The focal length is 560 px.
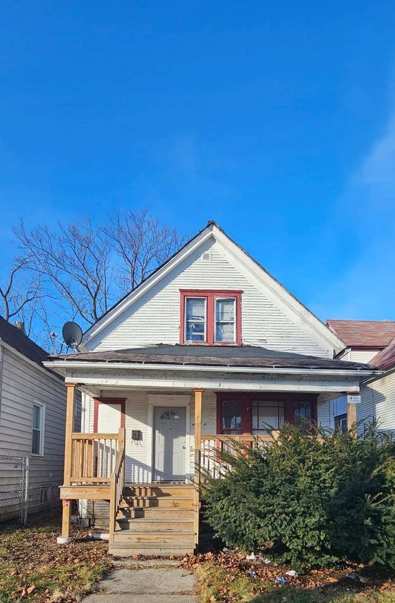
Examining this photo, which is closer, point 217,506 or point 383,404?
point 217,506

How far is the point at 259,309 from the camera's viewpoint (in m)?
14.3

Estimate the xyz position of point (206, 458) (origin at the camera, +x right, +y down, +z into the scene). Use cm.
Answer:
(19, 321, 1139)

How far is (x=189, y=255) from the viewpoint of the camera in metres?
14.5

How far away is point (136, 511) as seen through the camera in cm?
1043

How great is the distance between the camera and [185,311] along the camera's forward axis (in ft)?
46.7

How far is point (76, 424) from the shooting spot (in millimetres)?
20179

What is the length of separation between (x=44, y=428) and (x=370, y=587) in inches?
453

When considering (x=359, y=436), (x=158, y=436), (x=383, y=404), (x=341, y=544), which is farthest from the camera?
(x=383, y=404)

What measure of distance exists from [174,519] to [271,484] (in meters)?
2.73

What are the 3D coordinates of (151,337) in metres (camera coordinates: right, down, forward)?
(-1.15, 0.90, 13.96)

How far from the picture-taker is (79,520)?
12.7 meters

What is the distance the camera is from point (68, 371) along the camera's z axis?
10998 millimetres

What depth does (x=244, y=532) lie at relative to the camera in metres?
8.48

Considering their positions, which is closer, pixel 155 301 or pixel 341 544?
pixel 341 544

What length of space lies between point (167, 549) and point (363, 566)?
10.4 ft

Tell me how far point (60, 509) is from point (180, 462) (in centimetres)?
587

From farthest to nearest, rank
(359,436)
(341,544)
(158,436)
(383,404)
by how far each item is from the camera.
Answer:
(383,404) → (158,436) → (359,436) → (341,544)

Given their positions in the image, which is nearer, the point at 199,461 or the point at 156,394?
the point at 199,461

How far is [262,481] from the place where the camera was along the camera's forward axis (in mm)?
8498

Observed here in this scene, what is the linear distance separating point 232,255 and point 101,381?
5.30 m

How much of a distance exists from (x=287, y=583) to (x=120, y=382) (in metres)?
5.03

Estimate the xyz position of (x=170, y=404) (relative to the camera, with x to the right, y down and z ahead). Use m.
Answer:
(-0.68, 2.55, 13.82)
